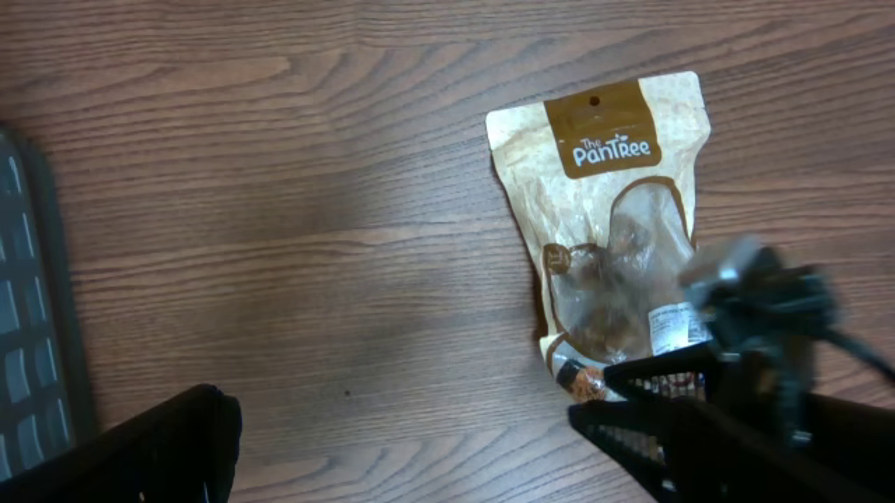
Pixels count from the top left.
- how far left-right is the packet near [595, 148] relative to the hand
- right by 0.105 m
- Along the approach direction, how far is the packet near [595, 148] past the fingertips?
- 0.257 m
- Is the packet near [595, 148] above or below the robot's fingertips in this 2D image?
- above
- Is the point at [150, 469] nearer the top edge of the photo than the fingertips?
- no
